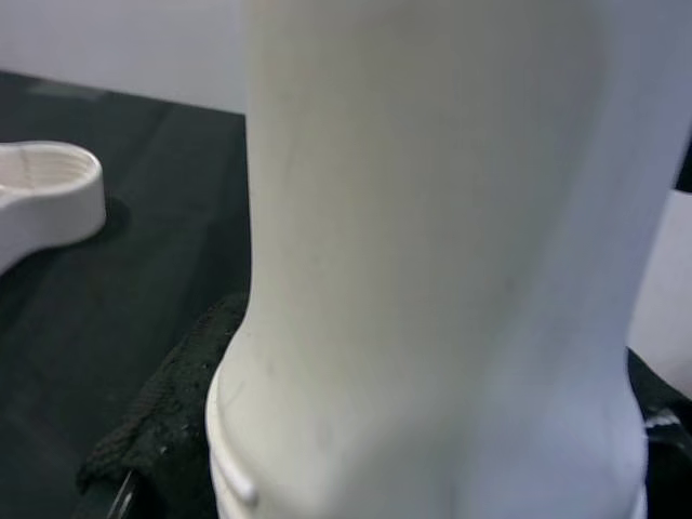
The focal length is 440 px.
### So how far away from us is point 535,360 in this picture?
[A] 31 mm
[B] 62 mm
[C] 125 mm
[B]

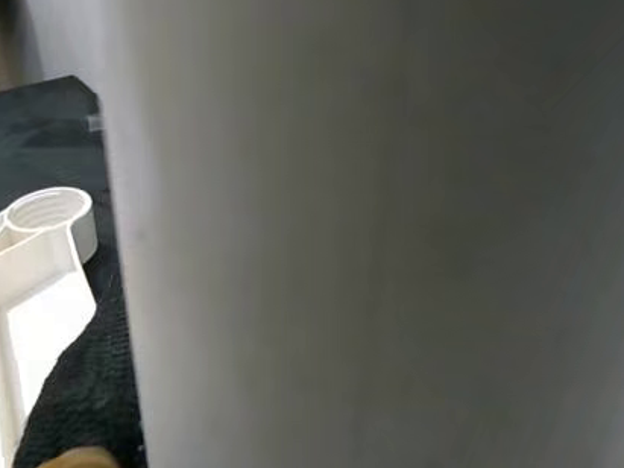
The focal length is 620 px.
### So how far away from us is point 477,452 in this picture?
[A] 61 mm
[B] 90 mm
[A]

